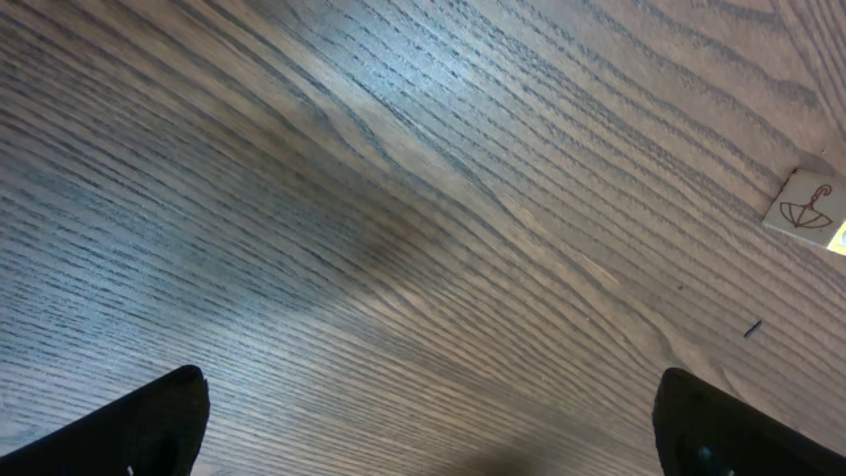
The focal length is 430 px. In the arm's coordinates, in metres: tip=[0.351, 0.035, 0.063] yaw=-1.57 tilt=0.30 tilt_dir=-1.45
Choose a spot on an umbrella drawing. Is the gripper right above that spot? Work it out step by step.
Umbrella drawing: at (803, 217)
Going straight down, the gripper lands at: (364, 251)
Gap right in the picture ~ 0.205 m
Gap up in the picture ~ -0.001 m
Picture right, in the arm's axes = (cos(yaw), sin(yaw)) = (cos(-1.57), sin(-1.57)) = (0.001, -1.000)
Picture up, in the arm's axes = (-sin(yaw), cos(yaw)) = (1.000, 0.001)
Move = gap right * picture right + gap up * picture up = 0.205 * (0.001, -1.000) + (-0.001) * (1.000, 0.001) = (-0.001, -0.205) m
New position = tip + move = (0.351, 0.035) + (-0.001, -0.205) = (0.350, -0.170) m
Distance to move = sqrt((-0.001)**2 + (-0.205)**2) = 0.205 m
Lined up (within 0.02 m)? 0.205 >= 0.02, so no
